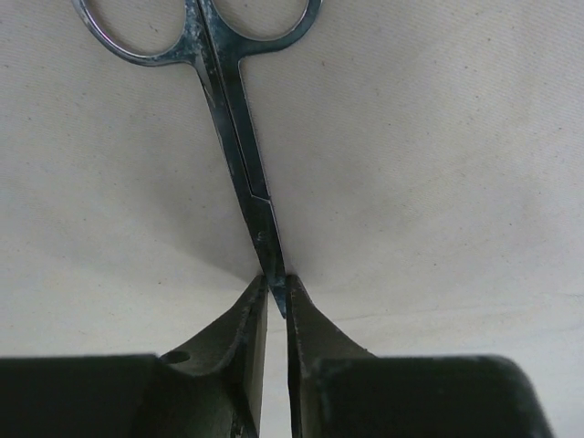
* **closer: the point at (x=314, y=181) or the point at (x=233, y=252):** The point at (x=314, y=181)
* **viewer distance to the point at (x=82, y=176):** 108 millimeters
* **the point at (x=182, y=353) vs the point at (x=37, y=111) nearer:** The point at (x=182, y=353)
* **depth of the point at (x=34, y=294):** 149 millimeters
